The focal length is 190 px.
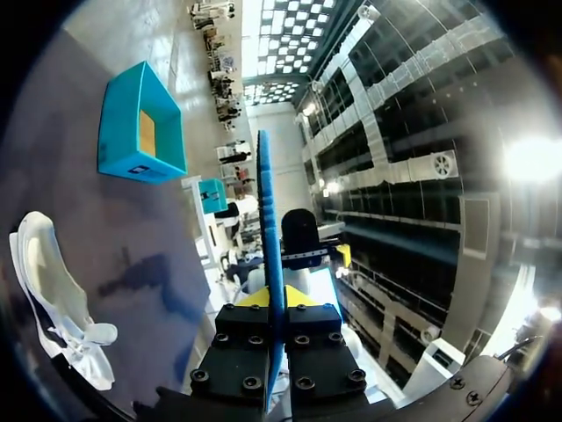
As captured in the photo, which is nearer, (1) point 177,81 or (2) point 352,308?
(1) point 177,81

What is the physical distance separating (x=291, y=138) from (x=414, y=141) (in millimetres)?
6062

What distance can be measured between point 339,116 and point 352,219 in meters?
4.531

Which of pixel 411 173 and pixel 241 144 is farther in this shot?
pixel 241 144

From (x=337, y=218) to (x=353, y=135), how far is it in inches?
155.91

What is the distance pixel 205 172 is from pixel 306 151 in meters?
5.662

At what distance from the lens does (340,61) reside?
537.3cm

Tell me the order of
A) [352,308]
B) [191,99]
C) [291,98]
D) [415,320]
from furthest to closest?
1. [291,98]
2. [352,308]
3. [415,320]
4. [191,99]

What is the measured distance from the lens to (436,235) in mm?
4053

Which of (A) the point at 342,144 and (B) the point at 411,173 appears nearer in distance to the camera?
(B) the point at 411,173

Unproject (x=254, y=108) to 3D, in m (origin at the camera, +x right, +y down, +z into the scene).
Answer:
(-1.324, -5.588, 8.525)

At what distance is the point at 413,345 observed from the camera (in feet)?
14.401

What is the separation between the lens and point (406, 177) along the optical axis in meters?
4.753

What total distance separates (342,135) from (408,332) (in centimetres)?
848.0

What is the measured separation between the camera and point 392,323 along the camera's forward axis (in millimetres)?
5380

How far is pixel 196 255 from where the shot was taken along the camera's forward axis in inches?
36.76

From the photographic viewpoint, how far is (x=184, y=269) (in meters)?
0.732

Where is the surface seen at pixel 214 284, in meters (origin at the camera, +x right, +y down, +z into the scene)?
(-1.141, 1.213, 2.975)

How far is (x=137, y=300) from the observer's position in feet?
1.124

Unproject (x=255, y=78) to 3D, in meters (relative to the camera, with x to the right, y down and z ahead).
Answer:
(-1.222, -6.837, 7.410)

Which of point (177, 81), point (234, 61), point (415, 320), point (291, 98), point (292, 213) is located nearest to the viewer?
point (292, 213)

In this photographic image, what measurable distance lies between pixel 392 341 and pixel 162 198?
854.8 centimetres

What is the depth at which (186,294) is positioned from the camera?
669mm
